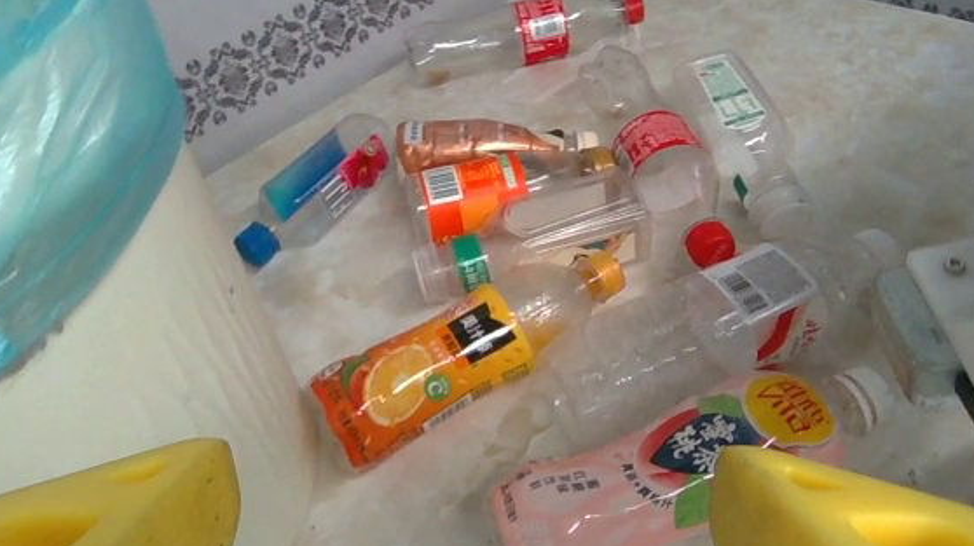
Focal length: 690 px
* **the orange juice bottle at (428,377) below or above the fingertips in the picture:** above
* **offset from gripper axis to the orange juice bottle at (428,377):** 2.5 cm to the left, 17.6 cm down
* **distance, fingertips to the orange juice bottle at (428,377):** 30.1 cm
